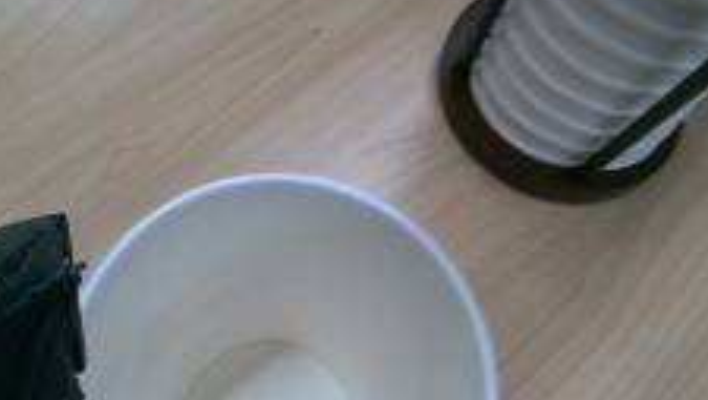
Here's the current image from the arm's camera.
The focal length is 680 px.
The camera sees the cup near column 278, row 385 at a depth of 9.2 in.
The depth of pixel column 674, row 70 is 8.3 in.
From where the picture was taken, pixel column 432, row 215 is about 10.7 in away.
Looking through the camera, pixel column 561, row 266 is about 10.7 in away.
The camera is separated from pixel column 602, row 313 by 10.4 in.
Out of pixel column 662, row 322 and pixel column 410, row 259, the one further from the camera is pixel column 662, row 322.
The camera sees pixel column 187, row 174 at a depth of 10.4 in.
